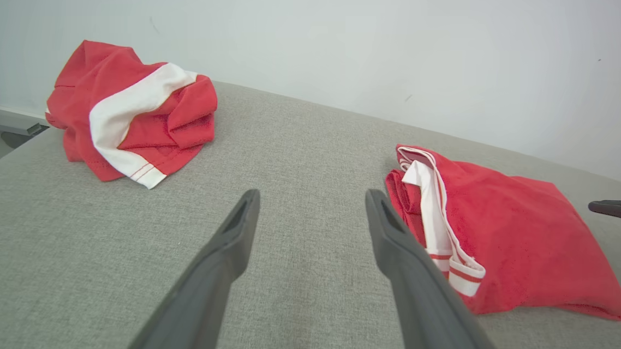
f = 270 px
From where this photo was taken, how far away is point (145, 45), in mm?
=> Looks like 543 millimeters.
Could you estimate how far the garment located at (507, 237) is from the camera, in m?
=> Its depth is about 0.212 meters.
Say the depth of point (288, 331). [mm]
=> Estimated at 158 millimeters.
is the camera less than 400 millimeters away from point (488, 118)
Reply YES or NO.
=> NO
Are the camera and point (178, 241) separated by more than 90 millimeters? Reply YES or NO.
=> YES
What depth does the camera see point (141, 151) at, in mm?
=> About 217 millimeters from the camera.
